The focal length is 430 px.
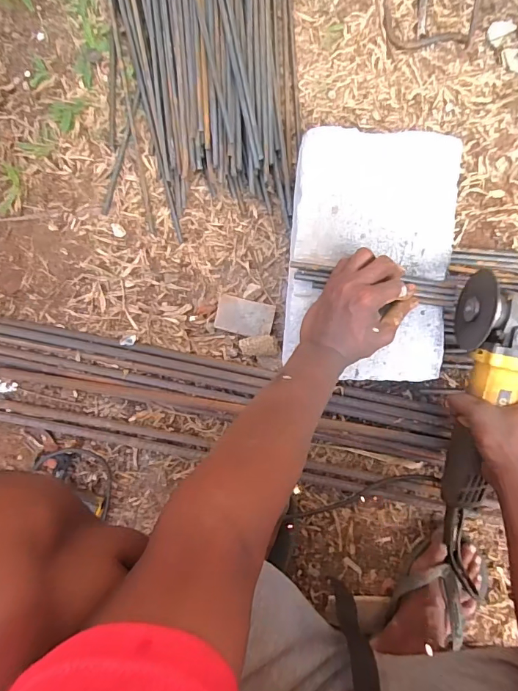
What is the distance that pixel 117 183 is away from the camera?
63.1 cm

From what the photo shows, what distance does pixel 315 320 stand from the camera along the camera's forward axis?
0.50m

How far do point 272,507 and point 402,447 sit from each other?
0.37m

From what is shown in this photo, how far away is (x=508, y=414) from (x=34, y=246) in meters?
0.67

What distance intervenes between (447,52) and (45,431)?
82.2 centimetres

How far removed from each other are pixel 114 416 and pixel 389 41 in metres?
0.69

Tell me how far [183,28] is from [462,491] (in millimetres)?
716

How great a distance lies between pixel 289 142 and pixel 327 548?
24.02 inches

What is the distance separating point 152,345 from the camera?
2.036ft

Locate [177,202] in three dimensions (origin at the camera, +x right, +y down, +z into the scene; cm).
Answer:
(-11.9, -21.0, 62.7)

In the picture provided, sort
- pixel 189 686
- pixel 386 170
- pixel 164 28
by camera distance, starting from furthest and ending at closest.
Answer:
pixel 164 28, pixel 386 170, pixel 189 686

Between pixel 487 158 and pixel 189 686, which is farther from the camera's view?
pixel 487 158

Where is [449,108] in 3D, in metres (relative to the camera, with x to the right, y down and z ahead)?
(0.286, -0.355, 0.640)

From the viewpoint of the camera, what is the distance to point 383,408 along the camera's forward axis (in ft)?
1.99

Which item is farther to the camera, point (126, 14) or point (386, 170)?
point (126, 14)

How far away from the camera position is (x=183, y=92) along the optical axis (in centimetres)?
58.9

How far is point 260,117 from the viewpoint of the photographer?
603 mm

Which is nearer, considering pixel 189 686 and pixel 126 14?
pixel 189 686

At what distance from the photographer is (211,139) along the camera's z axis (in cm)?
59.0

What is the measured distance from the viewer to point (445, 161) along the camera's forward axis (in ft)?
1.79

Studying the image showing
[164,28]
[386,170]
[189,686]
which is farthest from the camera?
[164,28]

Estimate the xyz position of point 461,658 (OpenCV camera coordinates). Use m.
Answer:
(0.201, 0.310, 0.423)

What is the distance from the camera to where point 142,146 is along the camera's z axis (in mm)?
630
